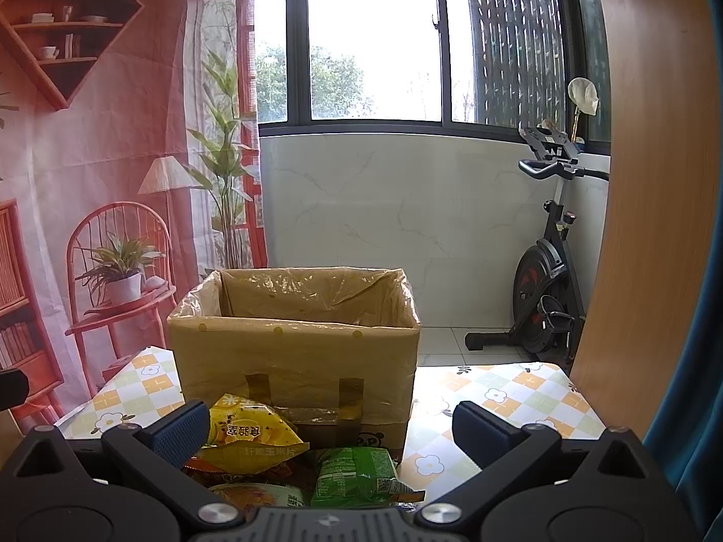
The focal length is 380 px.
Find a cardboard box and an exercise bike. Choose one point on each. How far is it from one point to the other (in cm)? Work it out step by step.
Cardboard box: at (321, 343), depth ≈ 44.4 cm
Exercise bike: at (548, 306), depth ≈ 121.8 cm
Offset across the image ≈ 80.8 cm
Depth offset = 121.8 - 44.4 = 77.4 cm
Distance = √(offset across the image² + depth offset²) = √(80.8² + 77.4²) = 111.9 cm
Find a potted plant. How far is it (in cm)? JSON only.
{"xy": [122, 261], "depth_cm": 122.5}
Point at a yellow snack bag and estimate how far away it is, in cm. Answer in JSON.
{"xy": [250, 440], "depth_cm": 37.0}
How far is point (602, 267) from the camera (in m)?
0.613
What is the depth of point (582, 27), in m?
1.451
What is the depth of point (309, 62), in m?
1.799
